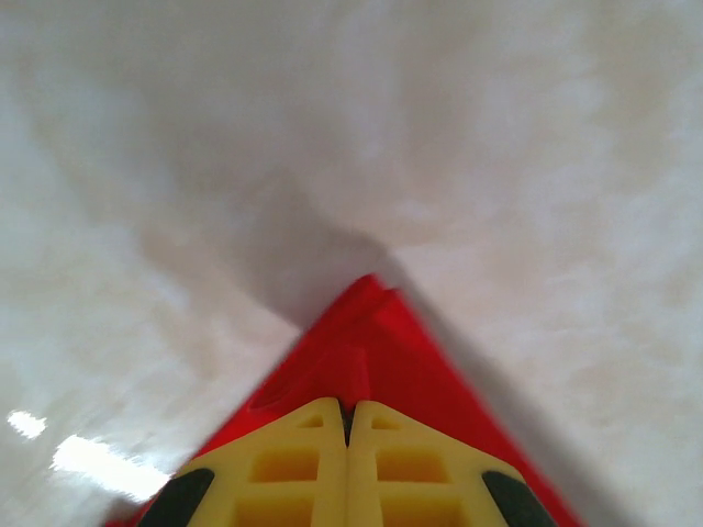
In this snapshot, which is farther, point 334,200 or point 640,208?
point 640,208

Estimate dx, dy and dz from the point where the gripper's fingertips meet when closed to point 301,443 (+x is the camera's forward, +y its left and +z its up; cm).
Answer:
(-2.1, 0.8, 0.5)

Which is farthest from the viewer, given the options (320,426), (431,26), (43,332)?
(431,26)

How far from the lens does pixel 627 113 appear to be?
0.176 metres

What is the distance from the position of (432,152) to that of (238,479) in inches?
4.89

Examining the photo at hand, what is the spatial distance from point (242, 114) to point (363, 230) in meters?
0.054

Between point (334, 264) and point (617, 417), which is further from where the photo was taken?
point (617, 417)

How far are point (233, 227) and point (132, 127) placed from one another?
4.0 cm

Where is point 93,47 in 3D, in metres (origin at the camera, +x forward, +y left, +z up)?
(0.117, 0.069, 0.060)

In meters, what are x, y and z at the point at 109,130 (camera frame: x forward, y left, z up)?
(0.121, 0.067, 0.039)

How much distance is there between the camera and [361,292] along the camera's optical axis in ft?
0.501

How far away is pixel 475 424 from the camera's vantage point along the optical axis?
0.179 metres

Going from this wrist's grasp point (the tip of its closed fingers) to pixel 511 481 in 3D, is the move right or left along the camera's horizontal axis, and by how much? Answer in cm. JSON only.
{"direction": "right", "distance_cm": 2.3}

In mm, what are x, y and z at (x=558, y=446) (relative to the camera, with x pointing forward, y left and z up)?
(194, -97, -81)

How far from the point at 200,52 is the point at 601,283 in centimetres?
18.0

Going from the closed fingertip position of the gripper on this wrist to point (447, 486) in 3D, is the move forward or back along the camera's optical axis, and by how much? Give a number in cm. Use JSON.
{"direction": "back", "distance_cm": 3.4}

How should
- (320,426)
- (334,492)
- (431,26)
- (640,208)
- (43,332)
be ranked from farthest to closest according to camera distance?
(640,208) > (431,26) > (43,332) > (320,426) > (334,492)

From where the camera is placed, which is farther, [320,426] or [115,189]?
[115,189]

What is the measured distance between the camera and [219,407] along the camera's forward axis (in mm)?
143

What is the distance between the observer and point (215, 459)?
0.220ft

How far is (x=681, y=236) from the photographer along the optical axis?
0.646 feet

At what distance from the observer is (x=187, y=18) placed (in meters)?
0.123

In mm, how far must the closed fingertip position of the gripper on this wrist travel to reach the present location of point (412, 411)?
84

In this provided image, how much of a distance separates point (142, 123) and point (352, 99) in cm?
6.5

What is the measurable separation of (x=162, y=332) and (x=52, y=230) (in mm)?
42

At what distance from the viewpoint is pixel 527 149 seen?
16.4 centimetres

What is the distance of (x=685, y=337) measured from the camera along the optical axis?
0.209 metres
